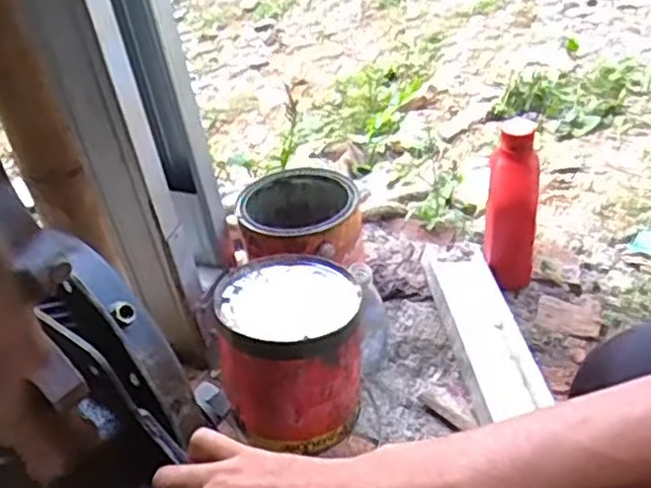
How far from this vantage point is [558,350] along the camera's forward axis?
34.36 inches

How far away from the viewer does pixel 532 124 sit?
53.06 inches

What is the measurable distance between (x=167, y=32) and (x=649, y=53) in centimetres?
112.2

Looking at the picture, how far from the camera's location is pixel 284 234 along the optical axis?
0.800 metres

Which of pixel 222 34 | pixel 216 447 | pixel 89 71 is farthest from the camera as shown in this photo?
pixel 222 34

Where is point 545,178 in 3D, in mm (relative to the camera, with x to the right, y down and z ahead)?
(370, -110, 1215)

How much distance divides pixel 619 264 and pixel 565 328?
0.174m

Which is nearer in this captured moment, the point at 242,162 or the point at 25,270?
the point at 25,270

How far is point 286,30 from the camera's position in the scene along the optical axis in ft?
7.240

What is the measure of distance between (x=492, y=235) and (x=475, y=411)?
8.93 inches

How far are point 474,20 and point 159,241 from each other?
1.466m

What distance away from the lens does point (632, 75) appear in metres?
1.383

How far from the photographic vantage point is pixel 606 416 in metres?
0.350

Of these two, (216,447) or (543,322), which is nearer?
(216,447)

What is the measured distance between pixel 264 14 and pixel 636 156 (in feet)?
4.658

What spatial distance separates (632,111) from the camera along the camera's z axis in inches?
50.91

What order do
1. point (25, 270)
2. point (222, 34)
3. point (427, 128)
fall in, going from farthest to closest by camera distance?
point (222, 34), point (427, 128), point (25, 270)

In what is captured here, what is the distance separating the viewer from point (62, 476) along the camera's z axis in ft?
1.311

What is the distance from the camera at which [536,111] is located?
1374mm

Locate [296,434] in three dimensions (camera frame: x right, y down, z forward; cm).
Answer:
(-2.9, 19.3, 73.3)

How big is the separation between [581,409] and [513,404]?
18.83 inches

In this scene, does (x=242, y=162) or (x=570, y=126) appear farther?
(x=242, y=162)

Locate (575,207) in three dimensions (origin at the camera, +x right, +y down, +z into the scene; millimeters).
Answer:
(398, -57, 1154)
